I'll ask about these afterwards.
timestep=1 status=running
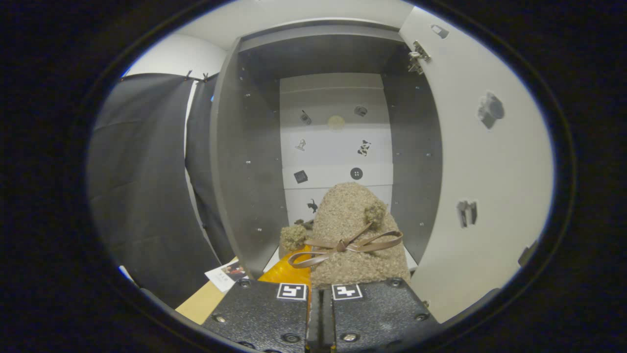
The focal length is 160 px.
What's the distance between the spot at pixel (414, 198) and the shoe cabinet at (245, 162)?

371 mm

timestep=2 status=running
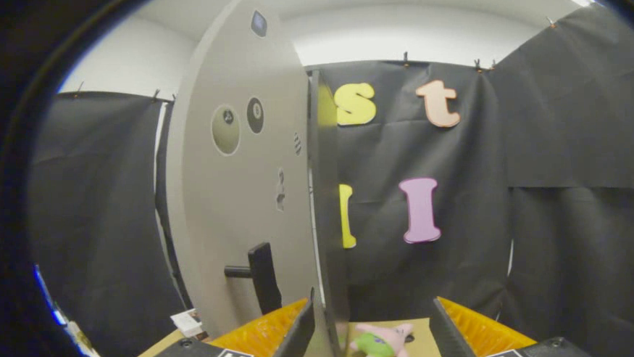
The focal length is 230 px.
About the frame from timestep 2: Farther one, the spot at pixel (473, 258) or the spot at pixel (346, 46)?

The spot at pixel (346, 46)

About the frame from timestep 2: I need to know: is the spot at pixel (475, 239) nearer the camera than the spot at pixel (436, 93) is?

Yes

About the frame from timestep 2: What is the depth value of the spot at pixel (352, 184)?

1007 mm

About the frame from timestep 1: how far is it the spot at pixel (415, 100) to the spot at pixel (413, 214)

301 mm

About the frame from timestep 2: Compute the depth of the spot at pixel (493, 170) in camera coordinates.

819 mm

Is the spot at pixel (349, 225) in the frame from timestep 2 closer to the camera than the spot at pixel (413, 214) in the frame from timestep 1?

No

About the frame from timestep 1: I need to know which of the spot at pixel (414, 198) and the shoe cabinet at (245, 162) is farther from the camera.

The spot at pixel (414, 198)

